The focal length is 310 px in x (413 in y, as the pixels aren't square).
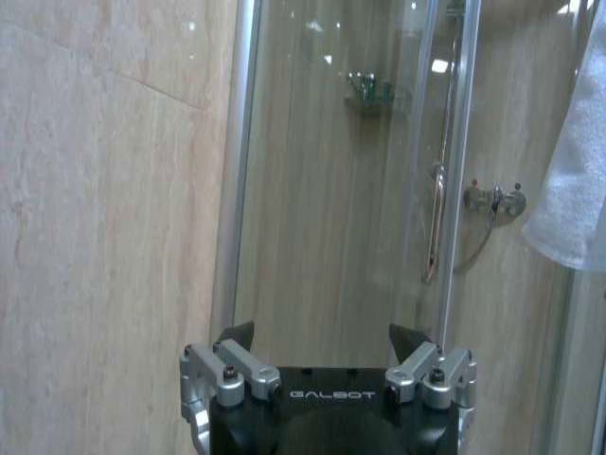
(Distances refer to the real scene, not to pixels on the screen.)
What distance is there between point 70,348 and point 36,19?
313mm

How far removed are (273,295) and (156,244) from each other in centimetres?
25.9

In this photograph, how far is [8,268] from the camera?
0.356m

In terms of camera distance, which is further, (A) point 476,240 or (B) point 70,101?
(A) point 476,240

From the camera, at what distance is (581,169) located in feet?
1.491

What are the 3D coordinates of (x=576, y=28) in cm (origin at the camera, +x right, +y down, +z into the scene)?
(93.6, -53.5, 108.4)

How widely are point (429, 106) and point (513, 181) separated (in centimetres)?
84.8

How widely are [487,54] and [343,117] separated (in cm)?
93.2

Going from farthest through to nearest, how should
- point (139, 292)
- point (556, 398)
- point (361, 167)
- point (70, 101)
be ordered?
point (556, 398), point (361, 167), point (139, 292), point (70, 101)

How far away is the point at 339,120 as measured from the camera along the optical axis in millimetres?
622

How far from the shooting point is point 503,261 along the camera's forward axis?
1.186 metres

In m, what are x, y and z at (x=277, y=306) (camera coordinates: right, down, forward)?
(-0.069, 0.124, 0.682)

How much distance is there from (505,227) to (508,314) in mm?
248

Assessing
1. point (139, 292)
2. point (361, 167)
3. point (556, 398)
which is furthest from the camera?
point (556, 398)

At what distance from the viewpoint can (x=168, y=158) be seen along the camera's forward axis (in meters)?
0.522

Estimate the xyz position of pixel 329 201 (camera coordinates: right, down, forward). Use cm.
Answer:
(4.1, -4.7, 63.1)

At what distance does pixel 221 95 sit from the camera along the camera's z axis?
60.7cm

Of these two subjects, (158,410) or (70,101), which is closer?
(70,101)

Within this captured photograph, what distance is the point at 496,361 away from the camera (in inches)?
47.04

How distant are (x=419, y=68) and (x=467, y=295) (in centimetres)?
91.9

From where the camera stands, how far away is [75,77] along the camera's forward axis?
1.275 ft

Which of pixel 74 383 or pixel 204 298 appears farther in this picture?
pixel 204 298

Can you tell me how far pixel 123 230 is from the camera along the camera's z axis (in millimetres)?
471
